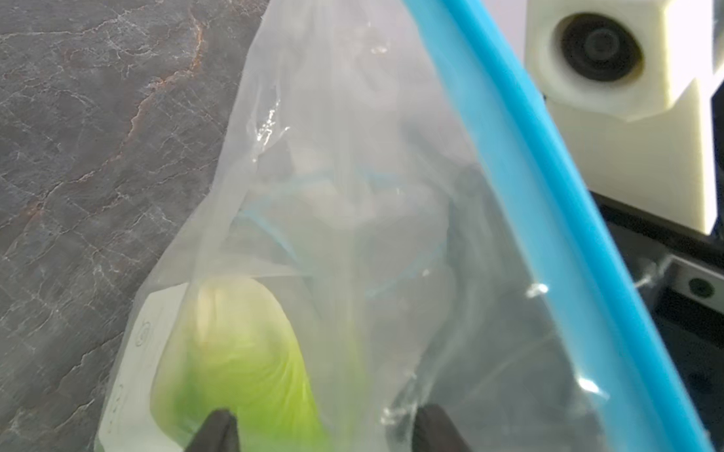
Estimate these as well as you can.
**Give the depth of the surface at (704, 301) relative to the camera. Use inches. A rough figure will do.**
5 in

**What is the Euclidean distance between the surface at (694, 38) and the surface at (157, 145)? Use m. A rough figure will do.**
0.37 m

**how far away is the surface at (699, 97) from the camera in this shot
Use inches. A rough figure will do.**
4 in

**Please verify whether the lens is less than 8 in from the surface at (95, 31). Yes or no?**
No

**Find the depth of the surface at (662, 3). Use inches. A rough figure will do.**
3 in

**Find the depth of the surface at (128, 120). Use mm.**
355 mm

